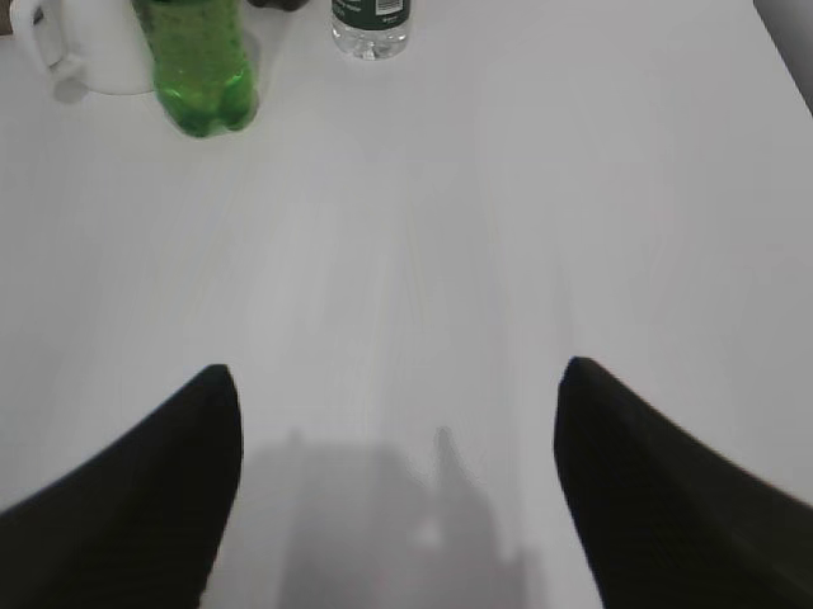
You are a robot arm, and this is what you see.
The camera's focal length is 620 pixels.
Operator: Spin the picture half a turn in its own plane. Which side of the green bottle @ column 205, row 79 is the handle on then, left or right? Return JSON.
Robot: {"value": "right"}
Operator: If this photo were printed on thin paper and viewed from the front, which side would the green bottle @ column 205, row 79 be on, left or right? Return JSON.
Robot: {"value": "left"}
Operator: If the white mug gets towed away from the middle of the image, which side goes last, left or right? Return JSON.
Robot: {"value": "right"}
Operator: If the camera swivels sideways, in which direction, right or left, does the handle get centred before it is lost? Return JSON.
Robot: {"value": "left"}
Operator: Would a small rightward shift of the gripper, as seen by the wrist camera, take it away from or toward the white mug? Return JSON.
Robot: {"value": "away from"}
